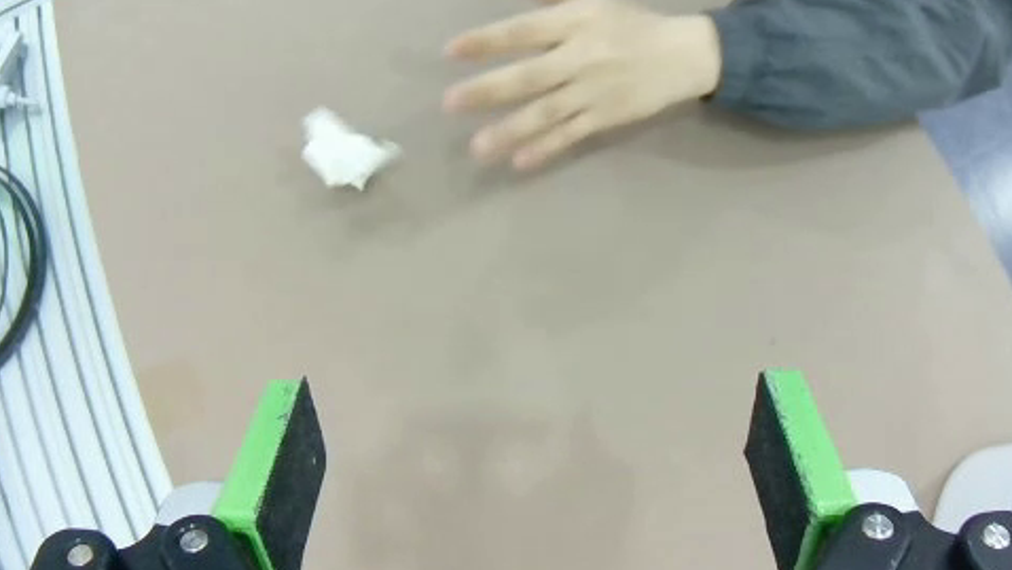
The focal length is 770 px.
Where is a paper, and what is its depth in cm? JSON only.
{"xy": [346, 157], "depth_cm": 48.7}
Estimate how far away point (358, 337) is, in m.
0.460
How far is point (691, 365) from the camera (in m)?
0.474
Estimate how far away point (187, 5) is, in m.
0.535
